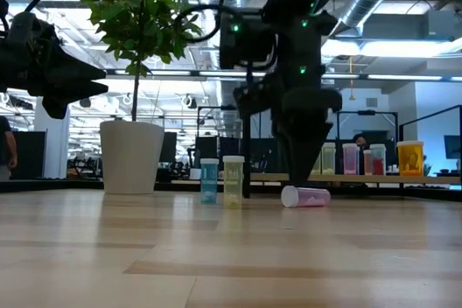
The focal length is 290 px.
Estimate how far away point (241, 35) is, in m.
0.348
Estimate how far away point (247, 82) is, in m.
0.336
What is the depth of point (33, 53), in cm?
37.6
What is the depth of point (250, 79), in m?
0.336
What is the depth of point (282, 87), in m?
0.346
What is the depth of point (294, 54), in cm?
34.8
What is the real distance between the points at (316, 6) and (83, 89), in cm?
36.7
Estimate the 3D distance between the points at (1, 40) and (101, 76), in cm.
13.7
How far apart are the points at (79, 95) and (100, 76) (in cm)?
5.3
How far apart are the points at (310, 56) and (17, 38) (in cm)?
34.6
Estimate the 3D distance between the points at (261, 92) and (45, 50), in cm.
29.6
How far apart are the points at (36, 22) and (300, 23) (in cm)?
32.4
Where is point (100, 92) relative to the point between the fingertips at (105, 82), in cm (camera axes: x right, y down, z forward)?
-1.2, 1.3, 0.9
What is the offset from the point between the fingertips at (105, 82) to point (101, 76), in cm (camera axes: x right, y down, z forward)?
0.3, -0.5, -1.9
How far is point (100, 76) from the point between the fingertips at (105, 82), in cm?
2.1
